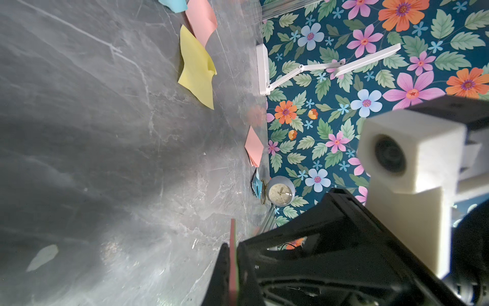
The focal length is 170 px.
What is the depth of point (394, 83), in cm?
55.5
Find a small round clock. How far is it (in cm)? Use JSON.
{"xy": [281, 189], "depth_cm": 52.4}
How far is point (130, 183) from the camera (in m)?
0.14
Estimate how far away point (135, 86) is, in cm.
15.2
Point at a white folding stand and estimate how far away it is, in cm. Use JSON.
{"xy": [343, 68], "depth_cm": 46.8}
